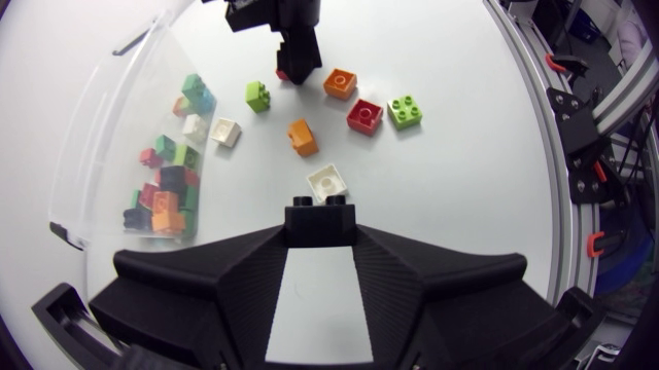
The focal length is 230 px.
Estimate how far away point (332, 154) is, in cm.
27.0
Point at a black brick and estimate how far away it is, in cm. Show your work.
Position in the image: (321, 214)
Edges: (284, 223), (354, 220)
Size in pixels = sqrt((354 - 284)^2 + (223 - 220)^2) = 70 px
True size ≈ 3.2 cm
Distance = focal length * true size / size in pixels = 230 * 3.2 / 70 = 10.5 cm
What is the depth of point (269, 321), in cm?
7.5
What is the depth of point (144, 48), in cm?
16.7
